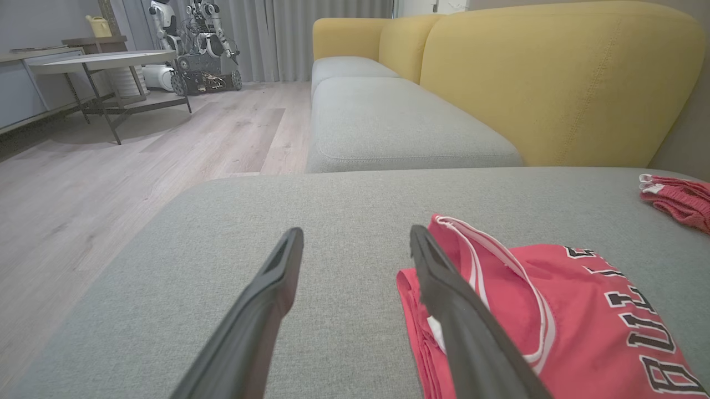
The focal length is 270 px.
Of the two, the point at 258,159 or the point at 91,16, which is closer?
the point at 258,159

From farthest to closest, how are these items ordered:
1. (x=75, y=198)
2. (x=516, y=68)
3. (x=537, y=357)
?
(x=75, y=198) → (x=516, y=68) → (x=537, y=357)

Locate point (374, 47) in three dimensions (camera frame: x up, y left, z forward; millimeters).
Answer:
(1557, -180, 2542)

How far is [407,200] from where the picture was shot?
1.303 feet

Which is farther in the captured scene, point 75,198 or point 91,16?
point 91,16

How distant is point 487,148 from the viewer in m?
0.691

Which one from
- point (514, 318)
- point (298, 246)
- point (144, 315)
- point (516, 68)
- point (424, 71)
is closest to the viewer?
point (298, 246)

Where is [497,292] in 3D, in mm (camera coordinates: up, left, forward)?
(-71, -124, 234)

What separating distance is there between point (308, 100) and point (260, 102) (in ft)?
1.456

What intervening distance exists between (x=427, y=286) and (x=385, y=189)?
351 mm

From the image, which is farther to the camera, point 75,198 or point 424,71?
point 424,71

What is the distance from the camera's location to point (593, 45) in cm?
55.3

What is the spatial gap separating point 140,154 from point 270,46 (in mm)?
2445

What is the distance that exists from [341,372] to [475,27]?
1222 millimetres

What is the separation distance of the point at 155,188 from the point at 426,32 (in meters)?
1.582

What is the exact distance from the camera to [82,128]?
183.3 centimetres

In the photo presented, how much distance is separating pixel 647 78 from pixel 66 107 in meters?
2.948

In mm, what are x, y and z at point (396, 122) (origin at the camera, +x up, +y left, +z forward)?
(255, -119, 772)

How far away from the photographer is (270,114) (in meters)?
2.146

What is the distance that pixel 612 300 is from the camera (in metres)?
0.213

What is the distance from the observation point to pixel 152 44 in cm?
292.9

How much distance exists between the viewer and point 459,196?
408mm

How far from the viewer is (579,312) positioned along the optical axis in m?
0.209
